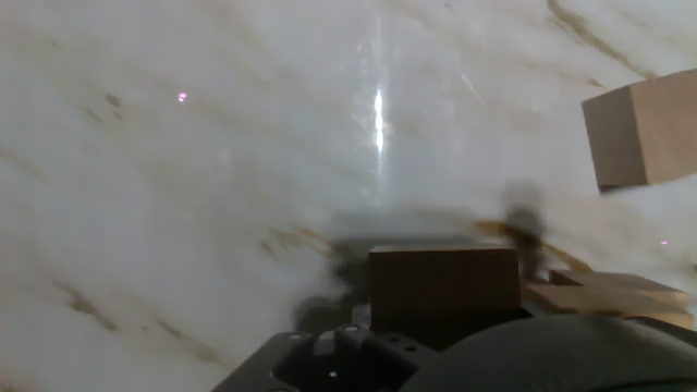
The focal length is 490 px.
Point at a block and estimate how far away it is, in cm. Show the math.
Position in the image: (643, 115)
Endpoints: (638, 82), (658, 183)
Size in the image = sqrt((658 - 638)**2 + (183 - 82)**2) = 103 px
Actual size ~ 5.6 cm
Distance from the camera = focal length * actual size / size in the image = 490 * 5.6 / 103 = 26.6 cm
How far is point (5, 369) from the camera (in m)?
0.340
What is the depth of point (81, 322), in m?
0.339
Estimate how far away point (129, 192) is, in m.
0.335
